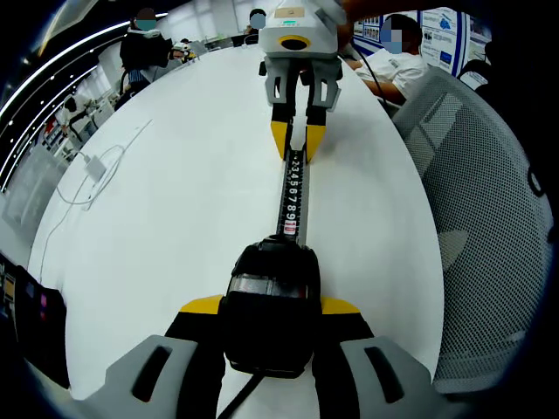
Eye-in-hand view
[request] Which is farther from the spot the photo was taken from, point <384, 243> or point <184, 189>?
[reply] point <184, 189>
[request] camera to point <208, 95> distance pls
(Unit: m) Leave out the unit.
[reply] 0.404
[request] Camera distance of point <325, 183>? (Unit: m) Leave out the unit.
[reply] 0.207
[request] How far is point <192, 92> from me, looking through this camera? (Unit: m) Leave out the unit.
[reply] 0.448
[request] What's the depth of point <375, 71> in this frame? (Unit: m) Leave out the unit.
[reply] 0.674
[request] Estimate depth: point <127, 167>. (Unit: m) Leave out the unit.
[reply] 0.282
